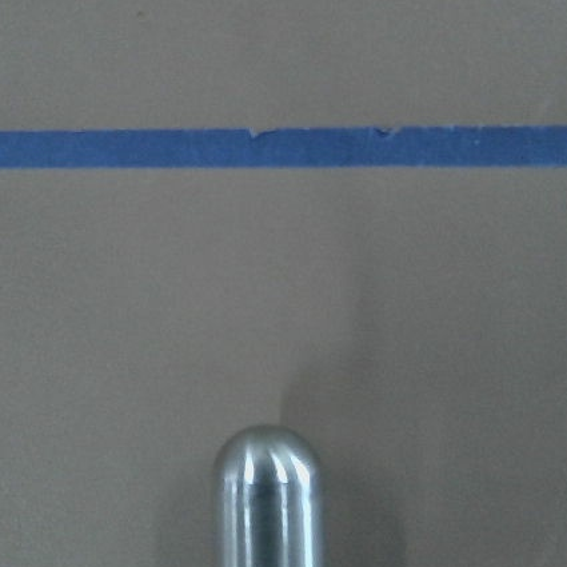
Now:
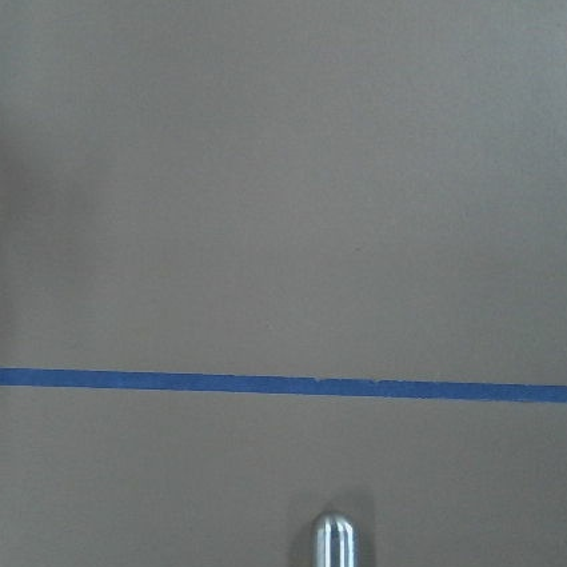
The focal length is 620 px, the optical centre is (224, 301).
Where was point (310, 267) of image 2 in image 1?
out of view
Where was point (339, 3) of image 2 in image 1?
out of view
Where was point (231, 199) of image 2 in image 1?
out of view
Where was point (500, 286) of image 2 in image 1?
out of view
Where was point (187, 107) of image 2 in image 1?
out of view
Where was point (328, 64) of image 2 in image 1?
out of view
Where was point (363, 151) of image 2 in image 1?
out of view
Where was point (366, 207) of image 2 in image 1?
out of view
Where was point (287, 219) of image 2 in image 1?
out of view
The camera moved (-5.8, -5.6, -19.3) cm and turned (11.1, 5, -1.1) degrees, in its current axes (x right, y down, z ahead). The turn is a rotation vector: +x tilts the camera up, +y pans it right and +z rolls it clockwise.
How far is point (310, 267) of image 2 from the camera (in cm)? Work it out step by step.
In image 1: out of view, so can't triangulate
Depth ≈ 36.5 cm
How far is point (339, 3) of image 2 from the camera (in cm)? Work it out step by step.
In image 1: out of view, so can't triangulate
Depth ≈ 38.6 cm
